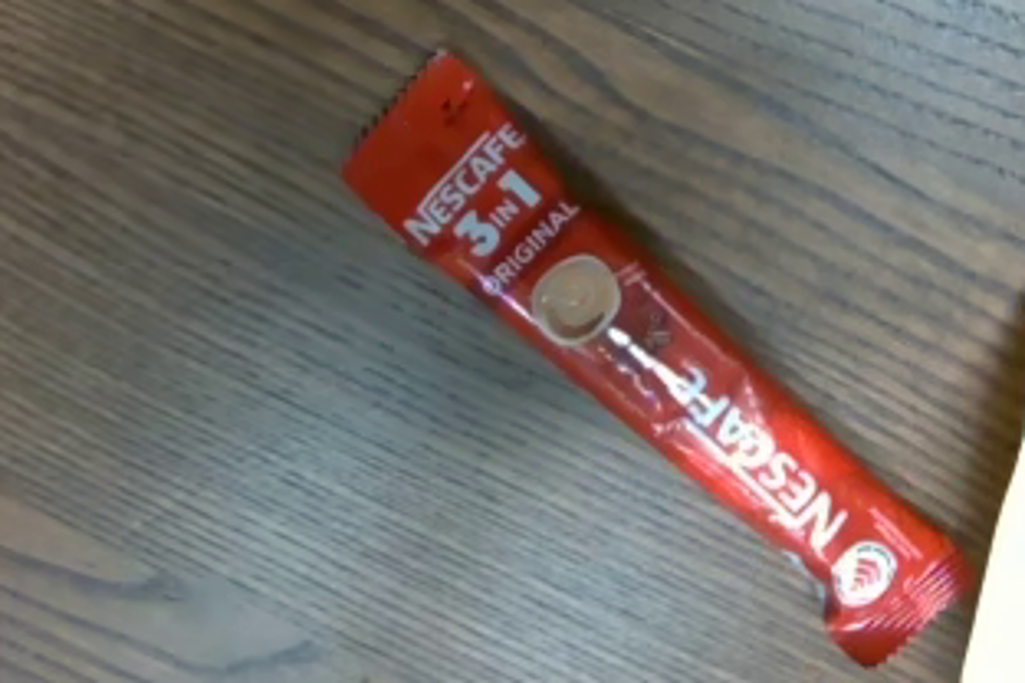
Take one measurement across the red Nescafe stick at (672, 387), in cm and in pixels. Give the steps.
Real size ≈ 15.5 cm
Endpoints: (392, 110), (918, 629)
Apparent size = √((918 − 392)² + (629 − 110)²) = 739 px
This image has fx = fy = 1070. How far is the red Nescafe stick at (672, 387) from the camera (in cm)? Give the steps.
Distance from the camera = focal length × real size ÷ apparent size = 1070 × 15.5 ÷ 739 = 22.4 cm
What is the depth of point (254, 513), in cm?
24.5
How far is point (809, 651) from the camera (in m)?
0.242
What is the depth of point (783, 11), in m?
0.203
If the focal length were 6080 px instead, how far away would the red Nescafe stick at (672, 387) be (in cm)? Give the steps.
Distance from the camera = focal length × real size ÷ apparent size = 6080 × 15.5 ÷ 739 = 127.5 cm
